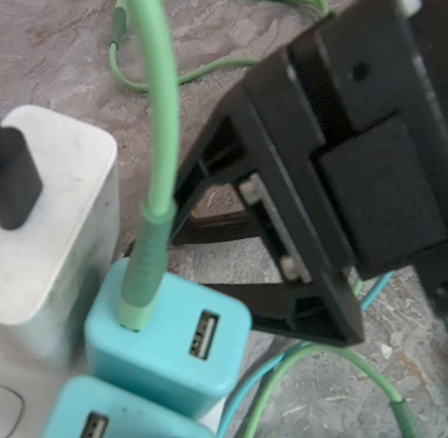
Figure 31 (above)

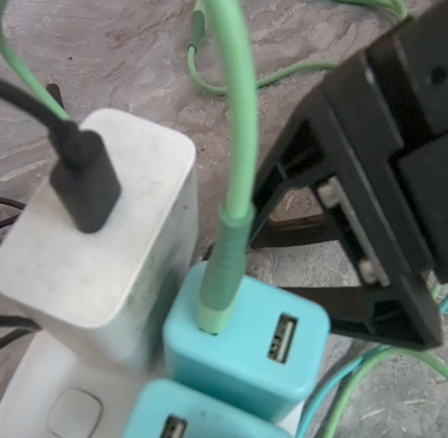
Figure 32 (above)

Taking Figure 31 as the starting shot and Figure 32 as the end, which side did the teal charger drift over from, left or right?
left
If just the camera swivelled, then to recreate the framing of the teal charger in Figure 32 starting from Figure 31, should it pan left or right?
left
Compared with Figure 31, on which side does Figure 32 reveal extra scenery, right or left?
left
